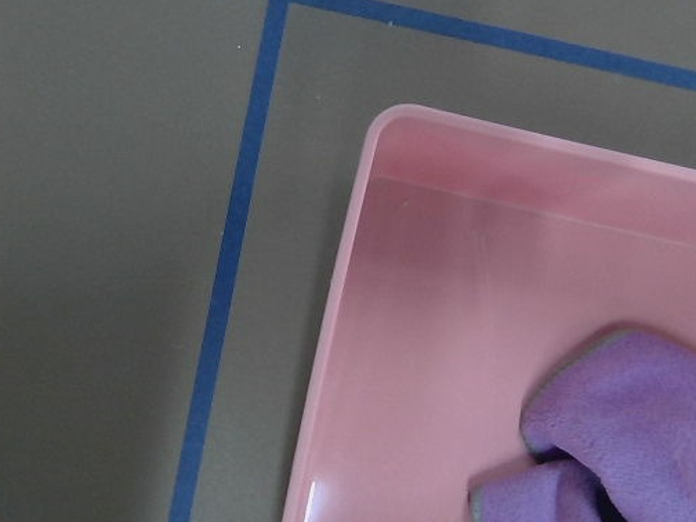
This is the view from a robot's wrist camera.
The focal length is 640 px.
### So how far away from us is the pink bin seen at (350, 374) in this picture (m)? Round it.
0.32 m.

### So how far away from us is the spot at pixel (580, 315) in this picture (m)? Round it.
0.33 m.

### So how far away from us is the spot at pixel (336, 47) in this picture (m)? Round it.
0.32 m.

### So how far away from us is the spot at pixel (587, 71) in this picture (m)? Round it.
0.33 m.

### So how far away from us is the spot at pixel (633, 72) in this picture (m)? Round it.
0.33 m.

### So how far away from us is the spot at pixel (17, 355) in this picture (m)? Round it.
0.30 m.

### From where this photo was taken, how far away is the spot at pixel (166, 490) (m)? Round it.
0.31 m.

